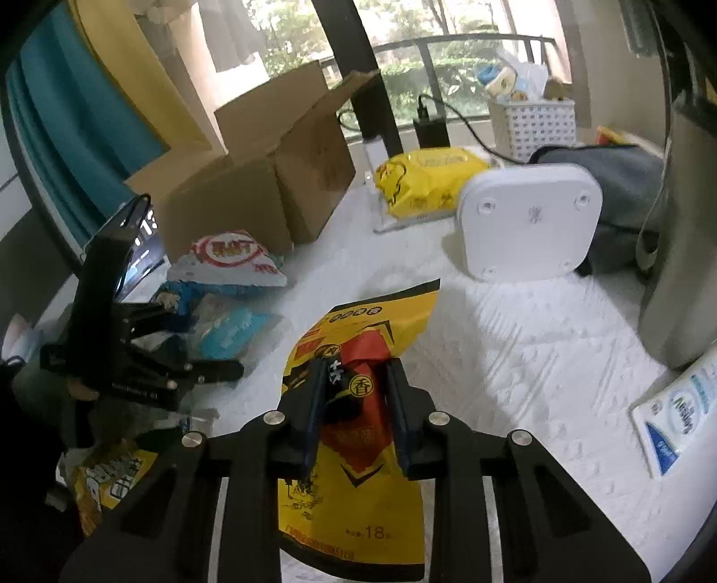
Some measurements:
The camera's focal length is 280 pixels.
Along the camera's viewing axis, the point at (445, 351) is 0.17 m out.
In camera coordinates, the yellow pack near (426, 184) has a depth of 0.23 m.
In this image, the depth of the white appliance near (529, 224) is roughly 0.14 m.
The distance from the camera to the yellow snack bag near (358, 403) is 0.10 m.
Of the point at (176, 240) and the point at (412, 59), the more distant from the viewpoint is the point at (412, 59).
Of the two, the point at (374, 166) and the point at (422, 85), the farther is the point at (422, 85).
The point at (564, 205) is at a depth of 0.12 m.
